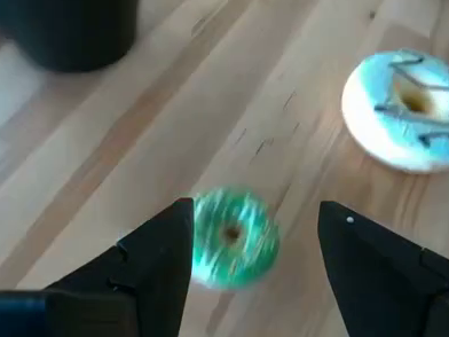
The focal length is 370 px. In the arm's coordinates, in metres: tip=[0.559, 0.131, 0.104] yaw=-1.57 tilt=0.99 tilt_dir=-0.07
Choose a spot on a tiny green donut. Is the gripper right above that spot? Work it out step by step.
Tiny green donut: pixel (230, 238)
Where the gripper would land: (233, 300)
Gap right in the image ≈ -0.003 m
Gap up in the image ≈ 0.024 m
Image right, in the arm's axes = (cos(yaw), sin(yaw)) = (cos(-1.57), sin(-1.57)) = (0.001, -1.000)
Image up, in the arm's axes = (-sin(yaw), cos(yaw)) = (1.000, 0.001)
Move = gap right × image right + gap up × image up = -0.003 × (0.001, -1.000) + 0.024 × (1.000, 0.001) = (0.024, 0.003) m
Goal = tip + move = (0.559, 0.131) + (0.024, 0.003) = (0.583, 0.134) m
Length of the move = √(0.024² + 0.003²) = 0.024 m
Lined up (within 0.02 m)? 0.024 ≥ 0.02, so no
